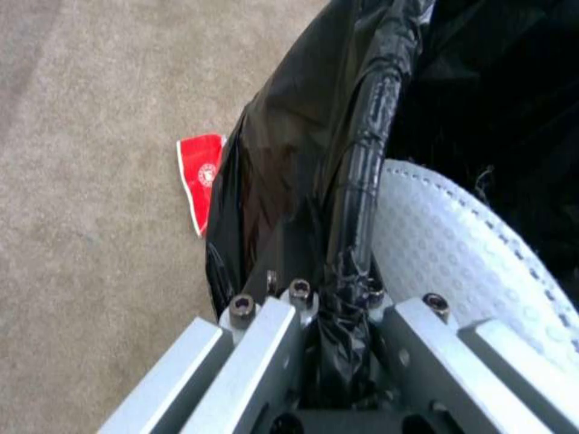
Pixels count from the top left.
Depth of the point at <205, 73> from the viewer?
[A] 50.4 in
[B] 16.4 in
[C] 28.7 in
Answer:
C
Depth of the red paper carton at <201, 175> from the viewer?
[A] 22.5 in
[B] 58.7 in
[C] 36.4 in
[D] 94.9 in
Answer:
A
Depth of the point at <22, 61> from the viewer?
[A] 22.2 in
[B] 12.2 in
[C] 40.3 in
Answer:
A
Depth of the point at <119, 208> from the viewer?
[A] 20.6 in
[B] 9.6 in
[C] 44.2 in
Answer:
A
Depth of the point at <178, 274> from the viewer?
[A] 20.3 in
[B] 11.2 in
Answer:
A
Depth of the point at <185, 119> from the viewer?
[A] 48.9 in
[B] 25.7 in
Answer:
B
